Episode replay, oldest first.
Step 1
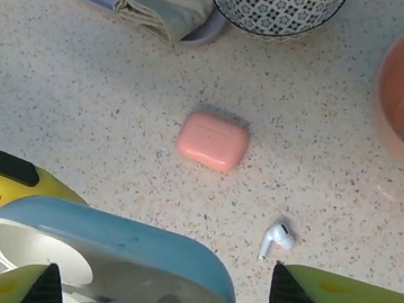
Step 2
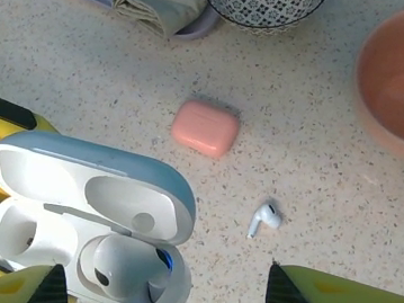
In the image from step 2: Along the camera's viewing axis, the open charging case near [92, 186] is 11.1 centimetres out.
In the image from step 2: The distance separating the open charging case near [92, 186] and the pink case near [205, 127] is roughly 29.9 centimetres.
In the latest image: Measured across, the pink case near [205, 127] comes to 5.8 centimetres.
